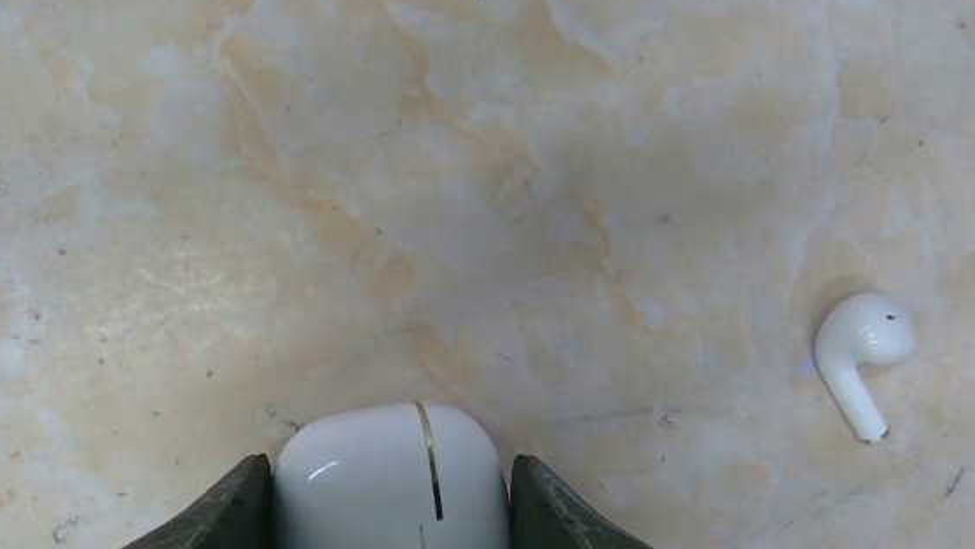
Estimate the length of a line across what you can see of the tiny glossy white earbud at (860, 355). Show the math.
Real size: about 2.6 cm
Edge pixels: (844, 413), (879, 294)
Apparent size = sqrt((879 - 844)^2 + (413 - 294)^2) = 124 px
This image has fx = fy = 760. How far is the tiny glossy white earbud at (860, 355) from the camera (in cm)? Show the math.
Depth = focal length * real size / apparent size = 760 * 2.6 / 124 = 15.9 cm
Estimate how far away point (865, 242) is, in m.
0.158
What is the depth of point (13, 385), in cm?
15.1
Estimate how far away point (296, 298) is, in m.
0.152
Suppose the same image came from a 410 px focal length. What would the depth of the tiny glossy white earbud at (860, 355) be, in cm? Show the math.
Depth = focal length * real size / apparent size = 410 * 2.6 / 124 = 8.6 cm
